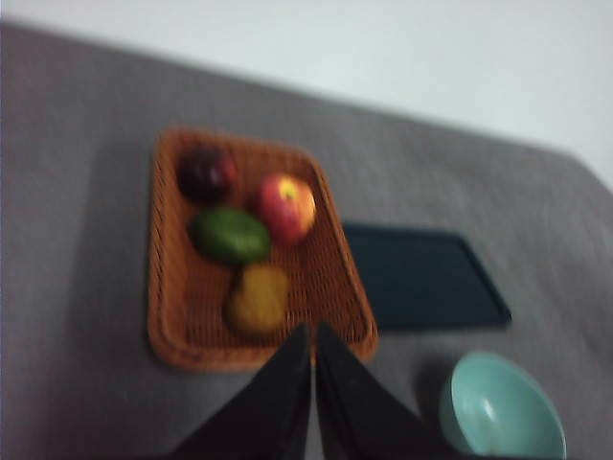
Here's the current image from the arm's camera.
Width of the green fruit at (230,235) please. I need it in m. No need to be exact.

About 0.08 meters.

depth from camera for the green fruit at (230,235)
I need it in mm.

Depth: 418 millimeters.

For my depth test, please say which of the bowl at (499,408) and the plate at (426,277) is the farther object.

The plate is more distant.

